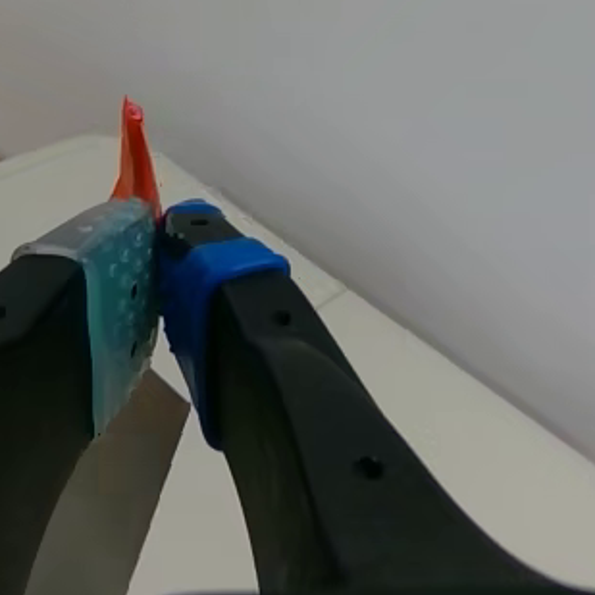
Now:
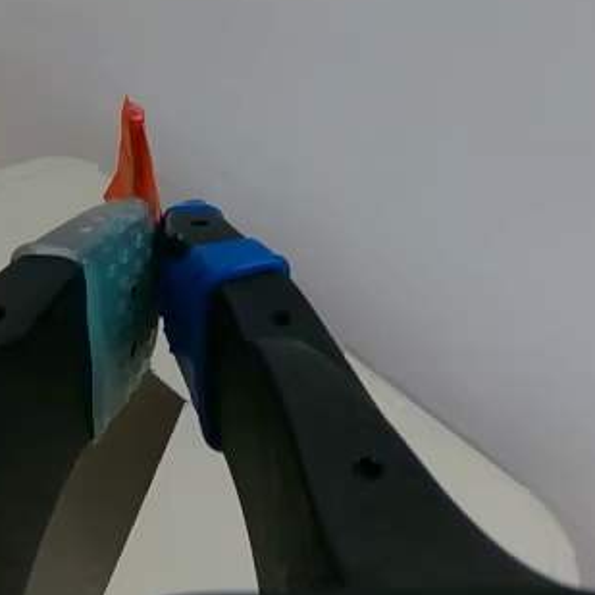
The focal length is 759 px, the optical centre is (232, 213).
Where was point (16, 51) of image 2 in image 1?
[55, 31]
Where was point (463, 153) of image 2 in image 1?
[510, 106]
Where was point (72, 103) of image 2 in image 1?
[111, 80]
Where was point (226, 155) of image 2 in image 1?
[264, 123]
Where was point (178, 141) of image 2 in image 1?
[216, 112]
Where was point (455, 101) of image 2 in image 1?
[498, 50]
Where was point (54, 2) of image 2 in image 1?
out of view
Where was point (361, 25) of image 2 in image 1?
out of view
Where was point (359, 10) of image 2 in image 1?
out of view
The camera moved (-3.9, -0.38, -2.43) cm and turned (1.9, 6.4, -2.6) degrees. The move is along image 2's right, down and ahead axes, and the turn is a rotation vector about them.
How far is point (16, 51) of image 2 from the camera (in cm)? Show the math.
Same point in image 1: (55, 31)
Lens distortion: small
Corrected for the turn = (55, 31) rotated by (-1.9, -6.4, 2.6) degrees = (-27, 42)
Shift in x = -27 − 16 = -43 px
Pixels from centre = -27 − 232 = -259 px
Depth = (focal length × move right − pixels from centre × move ahead) ÷ shift = (759 × (-3.9) − (-259) × (-2.43)) ÷ (-43) = (-2960.1 − 629.37) ÷ (-43) = -3589.47 ÷ (-43) = 83.5 cm
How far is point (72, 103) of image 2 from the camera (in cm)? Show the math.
Same point in image 1: (111, 80)
Lens distortion: small
Corrected for the turn = (111, 80) rotated by (-1.9, -6.4, 2.6) degrees = (29, 96)
Shift in x = 29 − 72 = -43 px
Pixels from centre = 29 − 232 = -203 px
Depth = (focal length × move right − pixels from centre × move ahead) ÷ shift = (759 × (-3.9) − (-203) × (-2.43)) ÷ (-43) = (-2960.1 − 493.29) ÷ (-43) = -3453.39 ÷ (-43) = 80.3 cm
